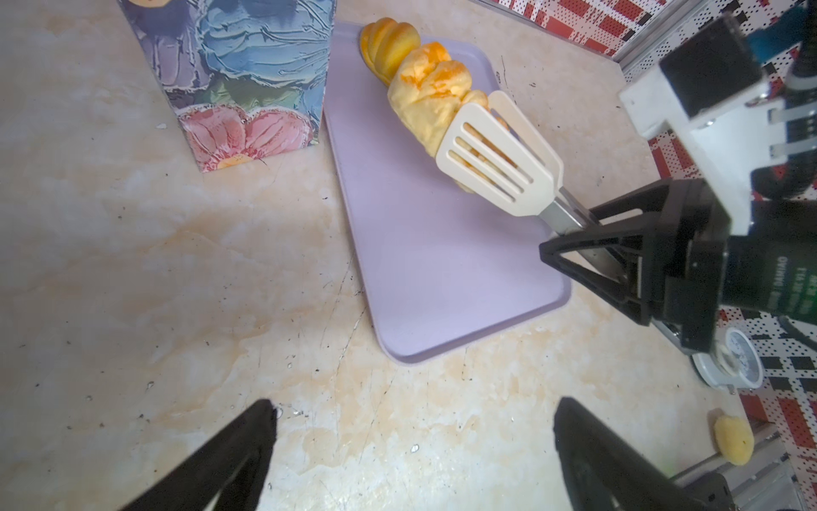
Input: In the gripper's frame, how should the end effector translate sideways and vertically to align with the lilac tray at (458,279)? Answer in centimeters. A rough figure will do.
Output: right by 5 centimetres / down by 8 centimetres
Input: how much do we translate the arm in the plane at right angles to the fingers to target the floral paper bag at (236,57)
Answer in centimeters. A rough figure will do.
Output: left by 11 centimetres / up by 11 centimetres
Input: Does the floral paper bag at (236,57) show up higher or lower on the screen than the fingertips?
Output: higher
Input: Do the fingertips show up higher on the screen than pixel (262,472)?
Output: yes
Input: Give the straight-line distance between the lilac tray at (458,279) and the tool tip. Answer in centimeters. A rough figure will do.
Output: about 23 centimetres
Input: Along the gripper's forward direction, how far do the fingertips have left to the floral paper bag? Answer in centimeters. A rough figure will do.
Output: about 15 centimetres
